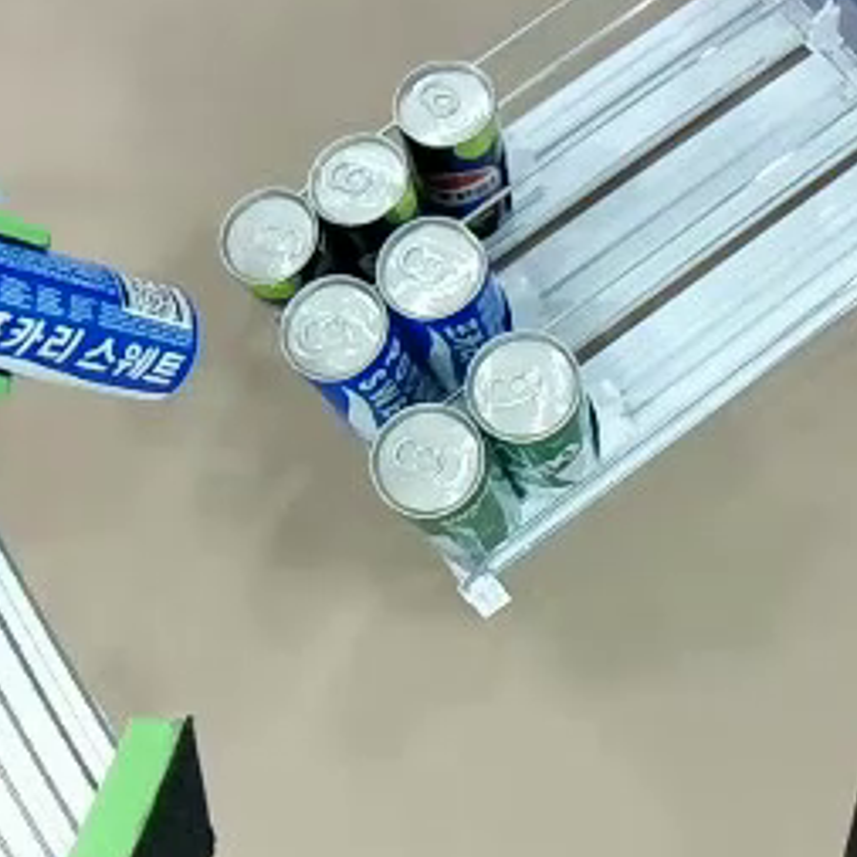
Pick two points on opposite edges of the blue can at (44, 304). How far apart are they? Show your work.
Actual size ≈ 4.7 cm
Endpoints: (26, 373), (58, 255)
Apparent size = sqrt((58 - 26)^2 + (373 - 255)^2) = 122 px
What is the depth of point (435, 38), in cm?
76.1
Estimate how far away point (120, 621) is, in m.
0.687
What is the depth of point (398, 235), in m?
0.571
